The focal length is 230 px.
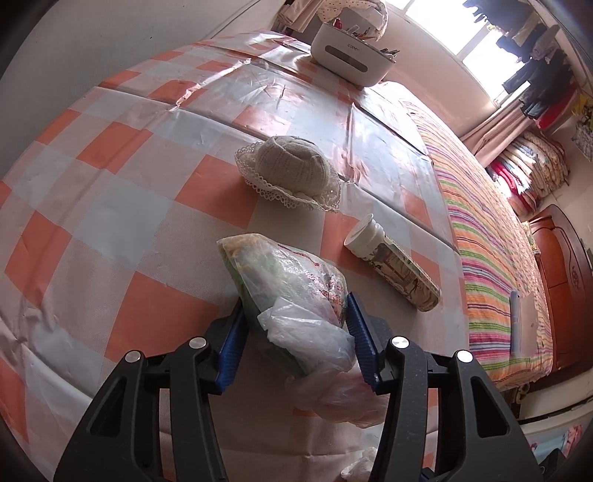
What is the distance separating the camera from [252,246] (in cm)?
10.4

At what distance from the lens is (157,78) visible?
0.192 metres

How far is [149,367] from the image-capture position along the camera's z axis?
0.062 metres

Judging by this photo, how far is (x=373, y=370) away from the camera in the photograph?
6.9 cm

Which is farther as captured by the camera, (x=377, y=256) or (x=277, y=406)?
(x=377, y=256)

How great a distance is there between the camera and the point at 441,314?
8.22 inches

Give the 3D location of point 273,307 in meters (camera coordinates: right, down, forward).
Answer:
(-0.010, 0.026, 0.092)

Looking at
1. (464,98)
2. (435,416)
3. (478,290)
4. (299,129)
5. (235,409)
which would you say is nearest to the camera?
(235,409)

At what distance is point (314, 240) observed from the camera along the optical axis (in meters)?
0.177

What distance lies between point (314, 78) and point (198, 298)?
445 mm

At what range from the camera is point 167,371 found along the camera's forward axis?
0.207ft

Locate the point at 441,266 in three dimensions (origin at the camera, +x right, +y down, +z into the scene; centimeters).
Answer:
(18.4, 2.9, 24.9)

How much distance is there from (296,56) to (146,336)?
0.606 metres

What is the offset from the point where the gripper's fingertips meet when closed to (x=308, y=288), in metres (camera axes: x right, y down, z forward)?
(0.005, -0.015, -0.030)

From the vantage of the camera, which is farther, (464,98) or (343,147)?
(464,98)

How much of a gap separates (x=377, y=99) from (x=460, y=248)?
0.418 meters

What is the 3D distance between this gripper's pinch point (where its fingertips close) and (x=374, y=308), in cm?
7.7

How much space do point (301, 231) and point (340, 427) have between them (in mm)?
148

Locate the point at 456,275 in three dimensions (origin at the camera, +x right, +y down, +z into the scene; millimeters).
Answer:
(220, 43, 260)

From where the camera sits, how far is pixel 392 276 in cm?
17.5

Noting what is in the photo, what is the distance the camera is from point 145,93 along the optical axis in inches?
6.81

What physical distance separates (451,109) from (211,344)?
293.9cm

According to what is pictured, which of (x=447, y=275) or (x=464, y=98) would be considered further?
(x=464, y=98)

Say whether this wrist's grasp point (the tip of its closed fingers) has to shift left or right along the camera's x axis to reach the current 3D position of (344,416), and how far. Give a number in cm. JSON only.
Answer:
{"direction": "right", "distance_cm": 2.2}

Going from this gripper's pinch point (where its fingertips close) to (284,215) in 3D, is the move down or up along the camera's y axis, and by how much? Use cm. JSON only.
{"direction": "up", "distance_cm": 5.7}

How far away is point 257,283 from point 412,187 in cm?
30.2

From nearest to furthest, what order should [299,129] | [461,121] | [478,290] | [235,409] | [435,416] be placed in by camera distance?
[235,409]
[435,416]
[299,129]
[478,290]
[461,121]
